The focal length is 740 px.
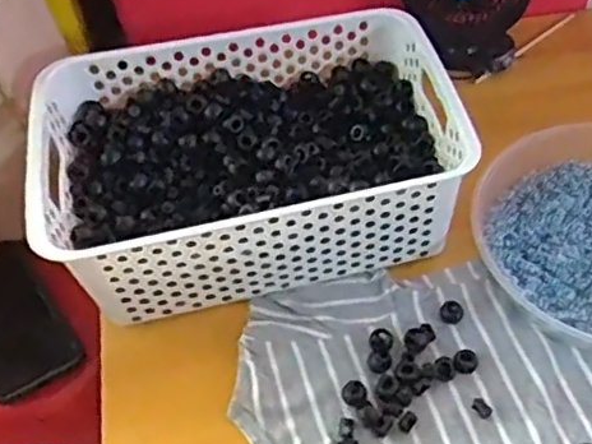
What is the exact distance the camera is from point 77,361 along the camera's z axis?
26.03 inches

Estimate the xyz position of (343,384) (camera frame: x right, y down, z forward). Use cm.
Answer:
(3.4, 11.6, 52.1)

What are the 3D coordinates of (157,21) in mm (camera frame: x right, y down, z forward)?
(-133, -197, 746)

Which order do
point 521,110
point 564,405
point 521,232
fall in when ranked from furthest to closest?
1. point 521,110
2. point 521,232
3. point 564,405

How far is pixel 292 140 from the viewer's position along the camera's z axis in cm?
61.9

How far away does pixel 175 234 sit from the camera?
0.488 metres

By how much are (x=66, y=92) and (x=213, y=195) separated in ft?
0.490

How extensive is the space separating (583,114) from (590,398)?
1.141ft

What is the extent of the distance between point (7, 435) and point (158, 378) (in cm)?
22.7

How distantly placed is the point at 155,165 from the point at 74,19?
0.242 meters

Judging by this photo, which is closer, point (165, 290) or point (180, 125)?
point (165, 290)

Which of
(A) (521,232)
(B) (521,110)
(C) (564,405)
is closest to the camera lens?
(C) (564,405)

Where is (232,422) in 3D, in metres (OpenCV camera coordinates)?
(-0.043, 0.141, 0.522)

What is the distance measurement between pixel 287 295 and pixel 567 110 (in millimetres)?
374

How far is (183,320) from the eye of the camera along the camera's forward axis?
0.579 meters

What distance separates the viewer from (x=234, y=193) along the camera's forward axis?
568 mm

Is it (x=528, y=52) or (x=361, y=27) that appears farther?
(x=528, y=52)

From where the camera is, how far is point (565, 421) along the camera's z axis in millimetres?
496

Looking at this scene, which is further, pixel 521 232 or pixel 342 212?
pixel 521 232

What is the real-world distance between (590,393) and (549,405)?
0.032 metres

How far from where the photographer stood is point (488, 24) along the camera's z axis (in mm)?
710

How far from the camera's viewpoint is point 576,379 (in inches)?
20.25

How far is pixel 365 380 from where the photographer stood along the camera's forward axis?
52.3 centimetres
